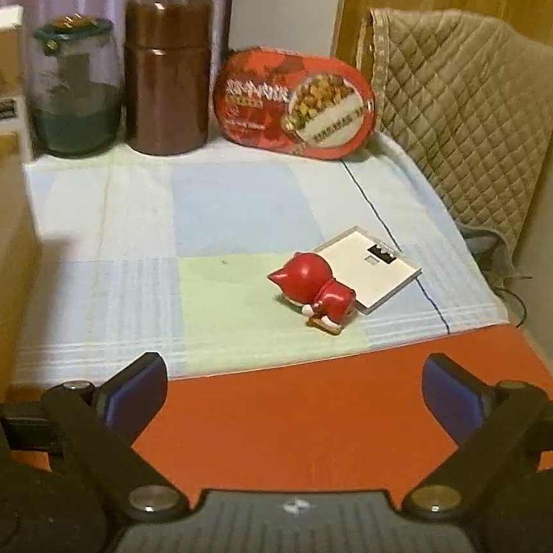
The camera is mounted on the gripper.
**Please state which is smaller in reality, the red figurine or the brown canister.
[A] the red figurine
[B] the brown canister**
A

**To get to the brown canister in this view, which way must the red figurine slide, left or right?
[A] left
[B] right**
A

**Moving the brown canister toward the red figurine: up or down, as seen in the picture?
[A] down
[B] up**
A

